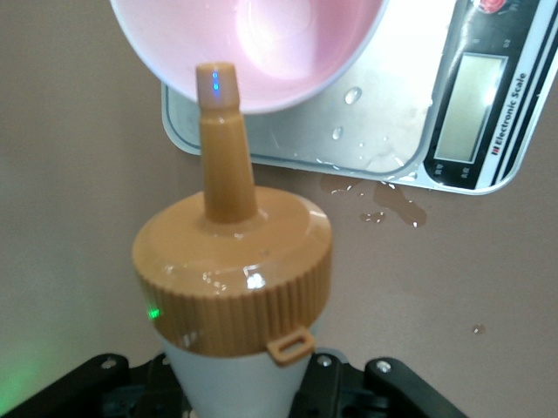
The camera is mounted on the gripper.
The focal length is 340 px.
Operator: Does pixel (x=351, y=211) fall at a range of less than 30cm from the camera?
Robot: Yes
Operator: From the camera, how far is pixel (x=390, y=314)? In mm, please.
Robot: Around 252mm.
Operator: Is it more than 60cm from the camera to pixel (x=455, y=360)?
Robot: No
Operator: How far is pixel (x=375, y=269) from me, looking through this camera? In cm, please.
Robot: 24.1cm or so.
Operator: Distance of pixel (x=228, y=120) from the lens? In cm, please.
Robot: Looks like 7.5cm.
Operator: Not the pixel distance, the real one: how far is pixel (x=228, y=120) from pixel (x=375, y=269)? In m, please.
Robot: Just about 0.194m.
